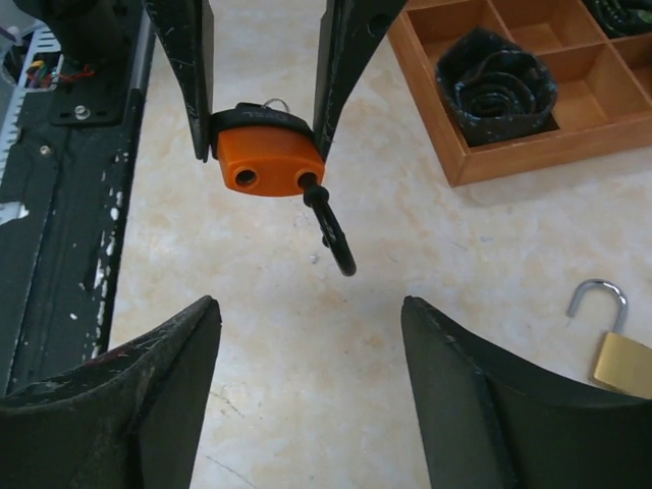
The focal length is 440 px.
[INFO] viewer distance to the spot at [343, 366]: 33.4 cm
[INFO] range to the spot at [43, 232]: 38.0 cm
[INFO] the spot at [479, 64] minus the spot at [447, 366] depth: 27.8 cm
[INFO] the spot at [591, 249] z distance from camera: 36.8 cm
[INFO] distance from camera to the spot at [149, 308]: 35.6 cm
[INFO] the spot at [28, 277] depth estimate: 36.3 cm
